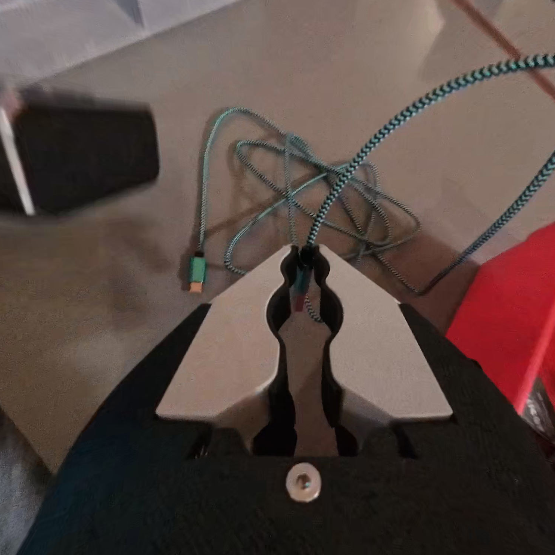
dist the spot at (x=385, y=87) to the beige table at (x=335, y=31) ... 0.080m.
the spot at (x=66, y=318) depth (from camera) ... 0.199m.
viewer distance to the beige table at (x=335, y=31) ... 0.305m.
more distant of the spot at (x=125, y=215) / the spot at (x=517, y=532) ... The spot at (x=125, y=215).
